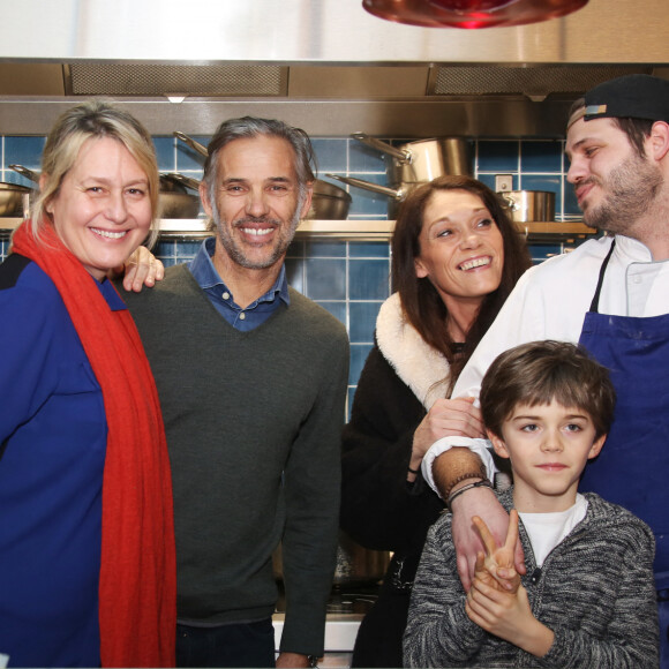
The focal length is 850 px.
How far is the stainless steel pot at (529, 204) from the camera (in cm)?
269.1
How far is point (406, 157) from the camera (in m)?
2.660
